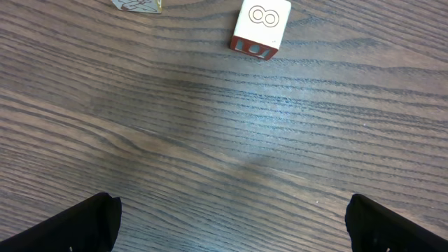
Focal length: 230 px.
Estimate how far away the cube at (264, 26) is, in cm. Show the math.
True size: about 2.9 cm
Edge pixels: (238, 19), (283, 32)
Apparent size = sqrt((283 - 238)^2 + (32 - 19)^2) = 47 px
Distance = focal length * true size / apparent size = 230 * 2.9 / 47 = 14.2 cm
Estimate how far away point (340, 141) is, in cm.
17.8
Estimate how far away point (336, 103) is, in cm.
17.7
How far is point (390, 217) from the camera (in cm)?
7.1
